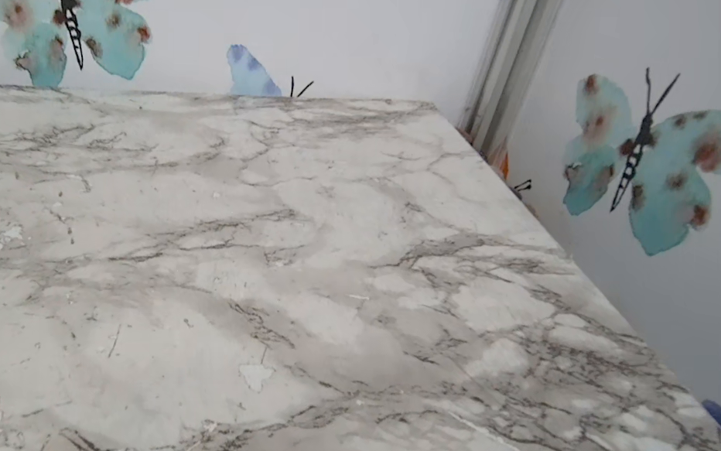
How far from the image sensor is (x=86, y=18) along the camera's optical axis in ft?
1.376

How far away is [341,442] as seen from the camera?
214mm

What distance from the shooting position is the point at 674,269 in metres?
0.392

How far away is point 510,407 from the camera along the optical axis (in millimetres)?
256

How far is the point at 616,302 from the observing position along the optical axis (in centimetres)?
42.9

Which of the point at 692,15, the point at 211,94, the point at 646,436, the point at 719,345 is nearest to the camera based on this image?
the point at 646,436

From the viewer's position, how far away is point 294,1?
466 mm

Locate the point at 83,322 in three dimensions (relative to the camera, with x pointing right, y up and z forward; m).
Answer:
(-0.133, -0.043, 0.226)

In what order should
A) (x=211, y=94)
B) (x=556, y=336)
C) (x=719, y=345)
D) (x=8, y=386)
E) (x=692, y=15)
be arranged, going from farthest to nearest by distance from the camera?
(x=211, y=94) > (x=692, y=15) > (x=719, y=345) > (x=556, y=336) > (x=8, y=386)

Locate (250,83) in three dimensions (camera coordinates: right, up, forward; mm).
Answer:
(-104, 121, 488)

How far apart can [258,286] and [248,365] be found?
5.5 centimetres

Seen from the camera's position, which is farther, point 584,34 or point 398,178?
point 584,34

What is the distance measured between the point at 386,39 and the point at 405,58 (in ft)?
0.083

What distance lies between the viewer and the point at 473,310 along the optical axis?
1.009 feet

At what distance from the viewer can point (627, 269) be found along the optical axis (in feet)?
1.388

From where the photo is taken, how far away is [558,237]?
0.488m

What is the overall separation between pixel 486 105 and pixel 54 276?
0.414m

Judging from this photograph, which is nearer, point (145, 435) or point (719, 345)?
point (145, 435)

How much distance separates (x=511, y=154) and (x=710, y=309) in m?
0.220

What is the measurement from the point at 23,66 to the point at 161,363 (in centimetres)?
34.2

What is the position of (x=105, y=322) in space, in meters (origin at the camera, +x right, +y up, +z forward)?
(-0.123, -0.043, 0.230)

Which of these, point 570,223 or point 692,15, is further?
point 570,223

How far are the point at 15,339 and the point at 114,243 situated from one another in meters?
0.085
